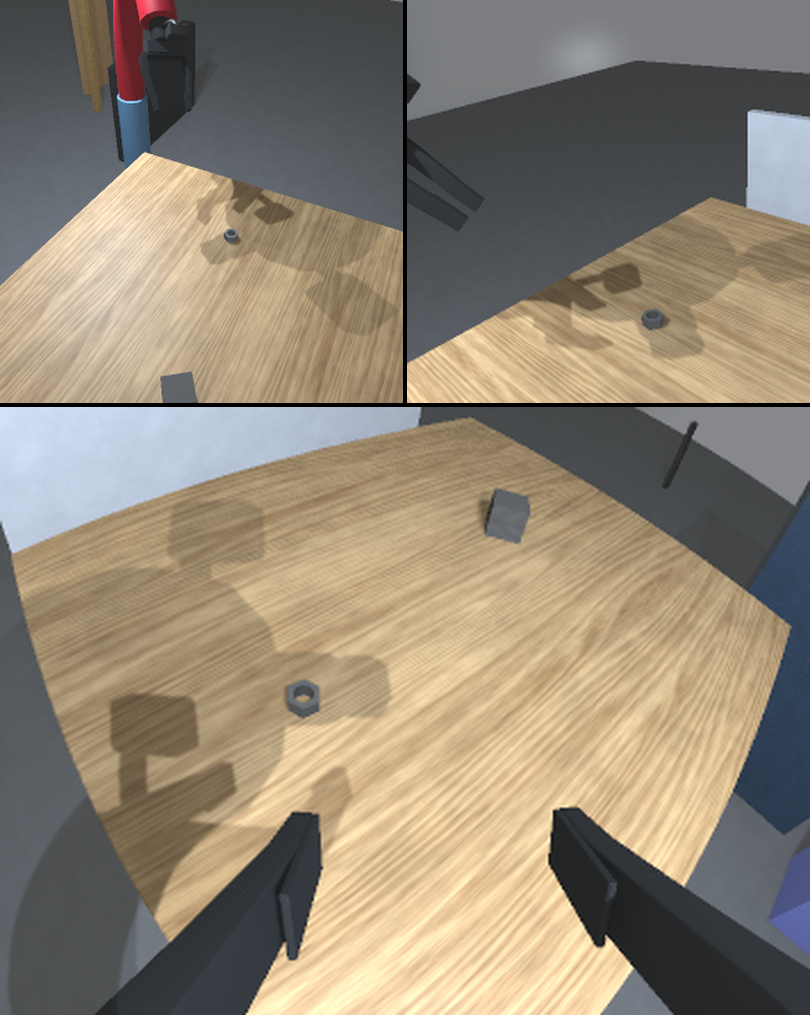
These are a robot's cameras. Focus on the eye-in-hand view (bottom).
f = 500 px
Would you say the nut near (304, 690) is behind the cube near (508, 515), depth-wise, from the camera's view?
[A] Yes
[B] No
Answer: B
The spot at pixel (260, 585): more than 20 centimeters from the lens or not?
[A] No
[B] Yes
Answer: B
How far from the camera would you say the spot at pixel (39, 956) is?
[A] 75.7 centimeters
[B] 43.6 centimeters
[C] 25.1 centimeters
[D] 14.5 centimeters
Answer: A
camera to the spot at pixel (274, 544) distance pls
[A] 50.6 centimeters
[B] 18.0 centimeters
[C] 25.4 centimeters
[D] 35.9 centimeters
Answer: A
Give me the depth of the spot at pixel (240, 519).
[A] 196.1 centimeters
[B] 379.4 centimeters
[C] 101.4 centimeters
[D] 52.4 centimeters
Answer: D
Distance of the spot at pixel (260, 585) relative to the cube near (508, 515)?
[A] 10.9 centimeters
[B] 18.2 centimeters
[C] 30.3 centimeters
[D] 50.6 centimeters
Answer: C
